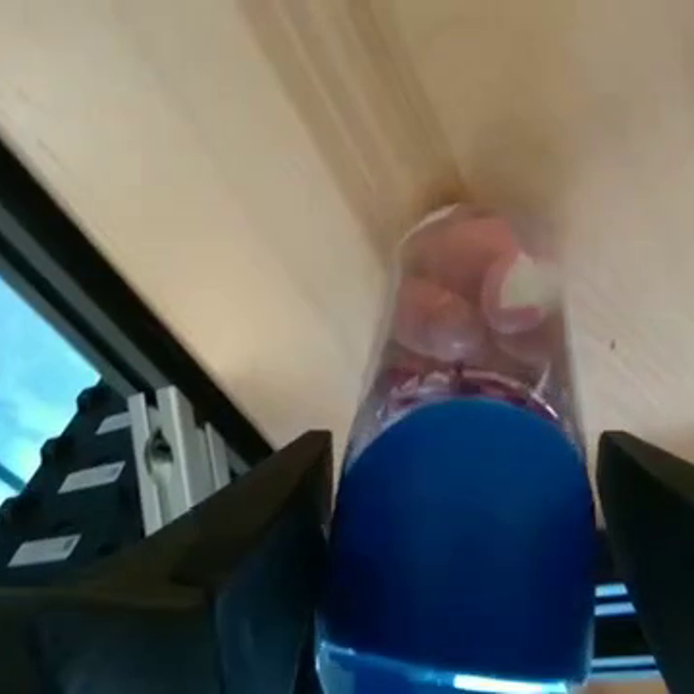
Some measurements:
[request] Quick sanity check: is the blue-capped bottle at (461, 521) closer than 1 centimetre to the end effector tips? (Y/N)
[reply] N
